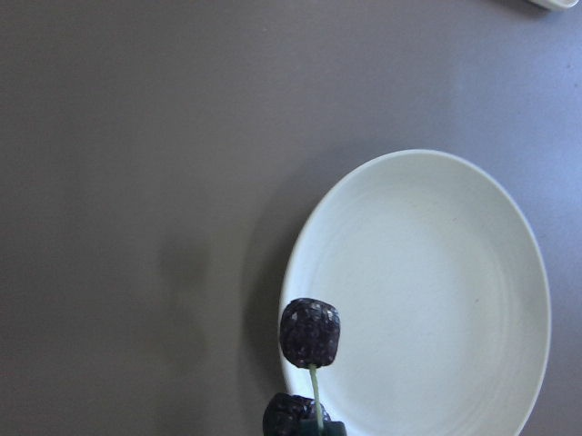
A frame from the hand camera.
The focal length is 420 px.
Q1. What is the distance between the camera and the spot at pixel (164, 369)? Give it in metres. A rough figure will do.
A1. 0.22 m.

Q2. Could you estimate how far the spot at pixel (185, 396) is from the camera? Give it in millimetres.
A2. 219 mm.

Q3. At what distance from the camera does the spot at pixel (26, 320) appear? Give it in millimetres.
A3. 197 mm.

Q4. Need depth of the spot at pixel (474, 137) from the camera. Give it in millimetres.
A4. 324 mm.

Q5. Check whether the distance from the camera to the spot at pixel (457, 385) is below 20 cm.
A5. No.

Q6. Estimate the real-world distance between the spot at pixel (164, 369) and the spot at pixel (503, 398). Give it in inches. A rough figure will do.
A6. 9 in.

